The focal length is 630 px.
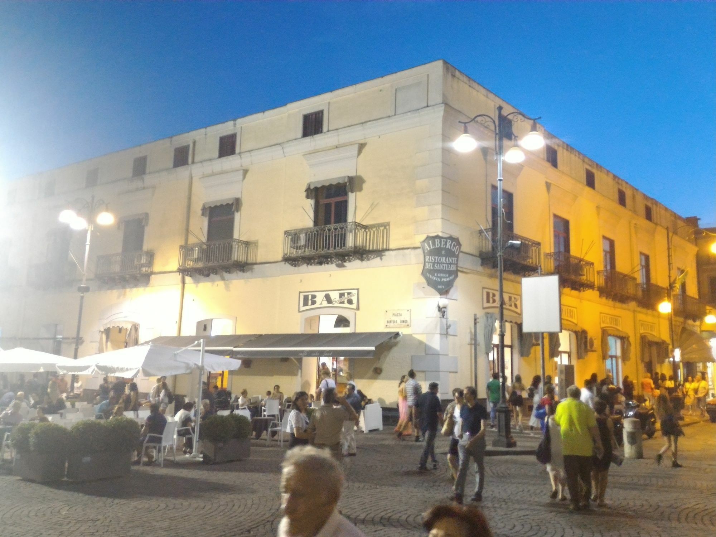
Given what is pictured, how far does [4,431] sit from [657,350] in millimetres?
27942

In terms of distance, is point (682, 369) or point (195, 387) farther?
point (682, 369)

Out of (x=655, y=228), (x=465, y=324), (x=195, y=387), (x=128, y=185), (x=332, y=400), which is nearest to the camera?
(x=332, y=400)

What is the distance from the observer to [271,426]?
16.2 meters

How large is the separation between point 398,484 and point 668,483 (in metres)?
4.61

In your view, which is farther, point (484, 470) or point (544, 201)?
point (544, 201)

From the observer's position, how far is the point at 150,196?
2572cm

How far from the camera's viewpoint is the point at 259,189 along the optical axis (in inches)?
883

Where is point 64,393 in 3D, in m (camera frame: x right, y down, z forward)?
(-10.73, 4.59, 23.05)

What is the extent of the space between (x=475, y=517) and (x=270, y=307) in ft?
63.3

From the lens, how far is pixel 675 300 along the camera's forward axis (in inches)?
1319

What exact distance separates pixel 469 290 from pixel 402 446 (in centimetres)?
597

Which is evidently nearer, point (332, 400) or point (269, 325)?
point (332, 400)

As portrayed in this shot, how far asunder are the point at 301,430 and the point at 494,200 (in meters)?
13.7

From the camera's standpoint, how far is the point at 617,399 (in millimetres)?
16547

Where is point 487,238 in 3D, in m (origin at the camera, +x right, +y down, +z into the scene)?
(4.08, -0.93, 19.83)

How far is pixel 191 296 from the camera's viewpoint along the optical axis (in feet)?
77.0

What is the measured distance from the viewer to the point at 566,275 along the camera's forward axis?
22484 millimetres

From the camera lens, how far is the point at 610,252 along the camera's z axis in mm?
27844

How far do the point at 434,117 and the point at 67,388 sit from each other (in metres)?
17.3

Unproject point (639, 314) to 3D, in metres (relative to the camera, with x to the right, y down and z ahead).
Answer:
(13.20, 2.16, 29.61)

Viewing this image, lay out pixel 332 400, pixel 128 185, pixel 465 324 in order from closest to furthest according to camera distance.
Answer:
pixel 332 400, pixel 465 324, pixel 128 185

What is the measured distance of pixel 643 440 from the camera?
17.8 metres
